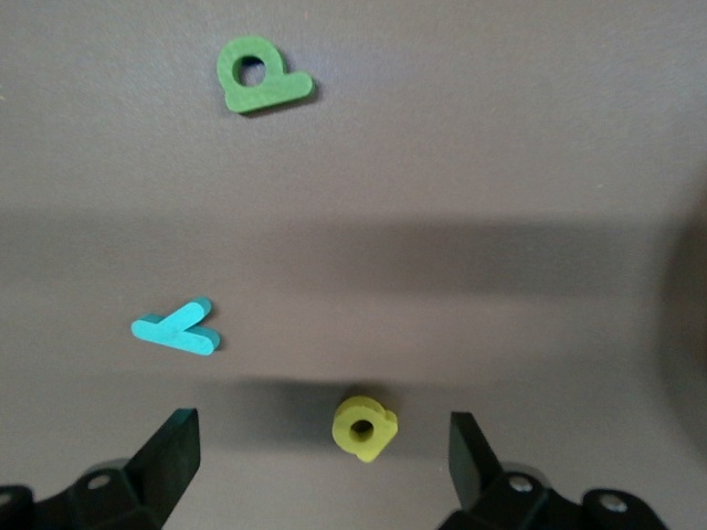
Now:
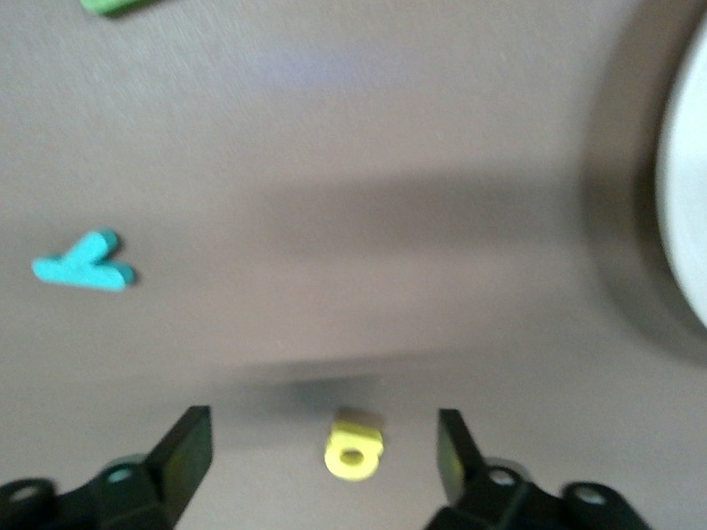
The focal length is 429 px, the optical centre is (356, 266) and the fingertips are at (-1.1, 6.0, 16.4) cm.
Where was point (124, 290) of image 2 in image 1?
[209, 354]
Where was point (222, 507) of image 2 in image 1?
out of view
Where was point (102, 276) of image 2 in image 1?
[192, 339]
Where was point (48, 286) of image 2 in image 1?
[141, 344]
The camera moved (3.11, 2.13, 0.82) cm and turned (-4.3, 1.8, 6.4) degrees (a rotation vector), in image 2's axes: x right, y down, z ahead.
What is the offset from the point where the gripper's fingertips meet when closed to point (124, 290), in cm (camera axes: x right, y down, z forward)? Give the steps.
Same point in image 1: (209, 354)
Lens distortion: small
Without the rotation = (209, 354) rotated by (4.3, -1.8, -6.4) degrees = (205, 338)
Parallax in x = 205 - 124 = 81 px
Pixels from centre = 205 - 356 = -151 px
Depth = (focal length * move right - pixels from centre * move ahead) / parallax = (429 * 3.11 - (-151) * 0.82) / 81 = (1334.19 - (-123.82)) / 81 = 1458.01 / 81 = 18.0 cm
Right of the camera = (x - centre x) * depth / focal length = (124 - 356) * 18.0 / 429 = -9.7 cm
Down from the camera = (y - centre y) * depth / focal length = (290 - 266) * 18.0 / 429 = 1.0 cm
Offset = (right, down, depth) - fingertips = (-9.7, 1.0, 18.0) - (-1.1, 6.0, 16.4) = (-8.6, -5.0, 1.6) cm
Between the fingers? no
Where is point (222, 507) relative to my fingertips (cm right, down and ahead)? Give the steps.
Same point in image 1: out of view, so can't triangulate
Estimated depth ≈ 21.2 cm
Right of the camera = (x - centre x) * depth / focal length = (222 - 356) * 21.2 / 429 = -6.6 cm
Down from the camera = (y - centre y) * depth / focal length = (507 - 266) * 21.2 / 429 = 11.9 cm
Offset = (right, down, depth) - fingertips = (-6.6, 11.9, 21.2) - (-1.1, 6.0, 16.4) = (-5.5, 5.9, 4.8) cm
Between the fingers? no
